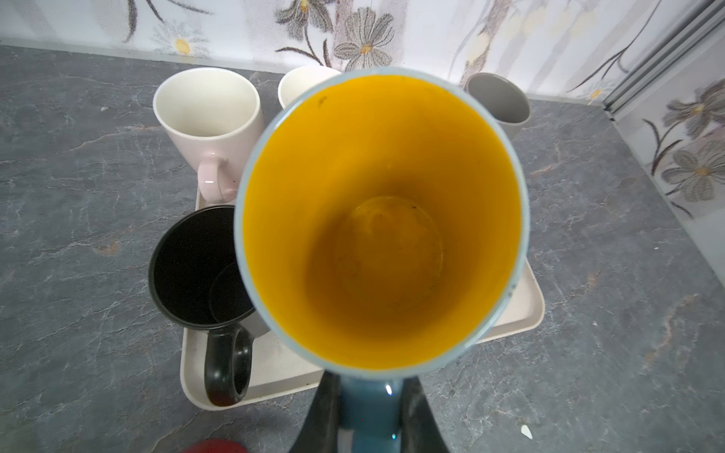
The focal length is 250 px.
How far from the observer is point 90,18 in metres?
0.343

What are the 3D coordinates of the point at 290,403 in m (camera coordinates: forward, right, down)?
(0.222, -0.069, 0.148)

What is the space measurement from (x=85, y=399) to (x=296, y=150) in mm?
276

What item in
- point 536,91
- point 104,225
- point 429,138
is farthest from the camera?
point 536,91

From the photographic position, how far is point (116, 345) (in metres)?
0.215

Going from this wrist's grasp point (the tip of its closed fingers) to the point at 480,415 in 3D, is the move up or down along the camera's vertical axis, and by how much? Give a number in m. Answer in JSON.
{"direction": "down", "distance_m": 0.125}

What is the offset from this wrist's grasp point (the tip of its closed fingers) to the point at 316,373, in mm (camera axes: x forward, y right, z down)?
(135, -48, 78)

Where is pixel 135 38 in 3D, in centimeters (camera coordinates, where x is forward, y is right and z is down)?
(36.8, -34.1, -25.3)

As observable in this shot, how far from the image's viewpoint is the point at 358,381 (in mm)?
76

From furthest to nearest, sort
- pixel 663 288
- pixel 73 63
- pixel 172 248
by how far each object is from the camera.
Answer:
pixel 663 288 > pixel 73 63 > pixel 172 248

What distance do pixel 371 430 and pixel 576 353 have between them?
345mm

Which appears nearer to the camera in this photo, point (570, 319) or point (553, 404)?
point (553, 404)

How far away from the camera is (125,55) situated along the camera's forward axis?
0.350 metres

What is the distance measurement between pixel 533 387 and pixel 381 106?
0.320 meters

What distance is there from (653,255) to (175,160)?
2.213ft

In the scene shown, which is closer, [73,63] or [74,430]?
[74,430]

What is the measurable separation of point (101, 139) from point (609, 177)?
0.742 metres

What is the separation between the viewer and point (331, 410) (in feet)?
0.209

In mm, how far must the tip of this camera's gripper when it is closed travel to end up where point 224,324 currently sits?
106

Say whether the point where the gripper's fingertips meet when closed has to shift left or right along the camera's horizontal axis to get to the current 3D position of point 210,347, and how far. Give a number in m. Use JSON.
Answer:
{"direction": "left", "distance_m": 0.100}

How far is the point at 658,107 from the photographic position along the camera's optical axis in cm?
50.5

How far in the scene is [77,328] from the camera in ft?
0.703

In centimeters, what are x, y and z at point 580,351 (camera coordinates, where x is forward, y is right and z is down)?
(29.5, 24.7, 13.9)

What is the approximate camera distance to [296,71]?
0.251 meters

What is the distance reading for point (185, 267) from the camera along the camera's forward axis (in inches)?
7.59

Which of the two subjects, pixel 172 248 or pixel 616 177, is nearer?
pixel 172 248

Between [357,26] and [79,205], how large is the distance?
0.412m
